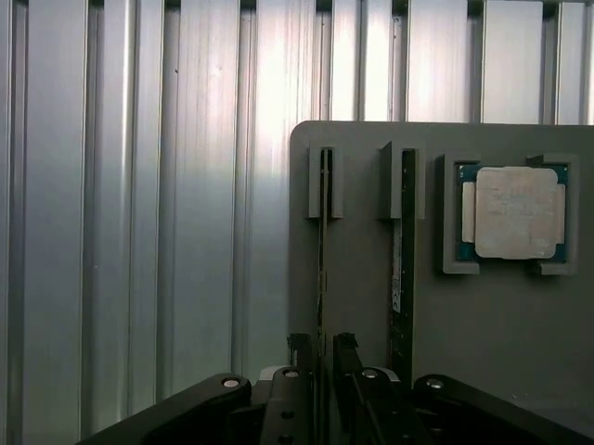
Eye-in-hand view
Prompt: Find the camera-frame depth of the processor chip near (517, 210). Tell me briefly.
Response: Maybe 170 millimeters.

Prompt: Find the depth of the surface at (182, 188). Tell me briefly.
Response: Maybe 191 millimeters.

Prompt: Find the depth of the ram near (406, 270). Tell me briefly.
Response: Maybe 163 millimeters.

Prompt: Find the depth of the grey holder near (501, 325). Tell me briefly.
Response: Maybe 183 millimeters.

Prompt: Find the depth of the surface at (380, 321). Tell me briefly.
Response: Maybe 182 millimeters.

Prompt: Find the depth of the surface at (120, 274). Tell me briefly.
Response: Maybe 192 millimeters.

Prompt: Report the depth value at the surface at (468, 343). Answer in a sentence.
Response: The camera is 183 millimeters from the surface at (468, 343).

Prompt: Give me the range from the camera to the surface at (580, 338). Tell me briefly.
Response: About 183 millimeters.

